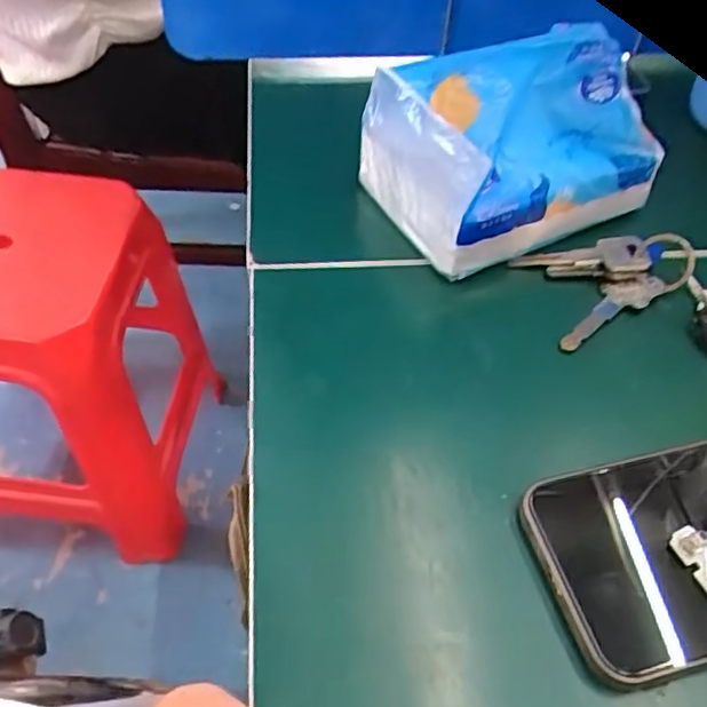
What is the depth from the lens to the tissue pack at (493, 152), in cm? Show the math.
Edges: (363, 187), (628, 82)
Real size across the line of sight: about 15.1 cm
Apparent size = sqrt((628 - 363)^2 + (187 - 82)^2) = 285 px
Focal length: about 690 px
Depth = focal length * real size / apparent size = 690 * 15.1 / 285 = 36.6 cm
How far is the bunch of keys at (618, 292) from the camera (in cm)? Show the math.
Edges: (510, 267), (677, 234)
Real size across the line of sight: about 8.7 cm
Apparent size = sqrt((677 - 510)^2 + (267 - 234)^2) = 170 px
Depth = focal length * real size / apparent size = 690 * 8.7 / 170 = 35.3 cm
